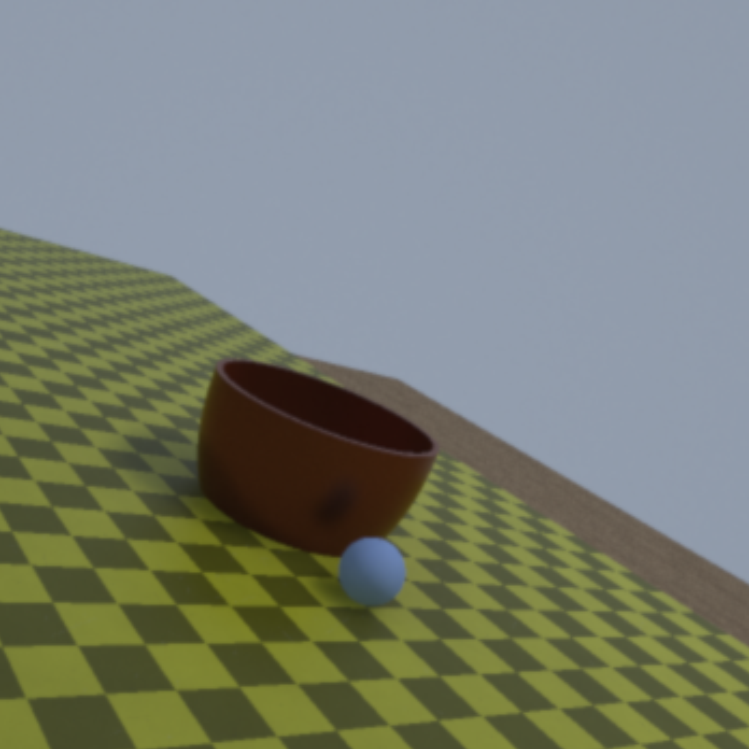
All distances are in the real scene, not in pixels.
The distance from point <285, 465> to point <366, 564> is 3in.
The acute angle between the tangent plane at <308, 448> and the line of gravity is 2 deg.
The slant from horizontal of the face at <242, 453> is 82 deg.
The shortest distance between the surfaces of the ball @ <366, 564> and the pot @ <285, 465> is 1in.
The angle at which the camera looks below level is 9 deg.
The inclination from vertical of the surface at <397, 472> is 2 deg.
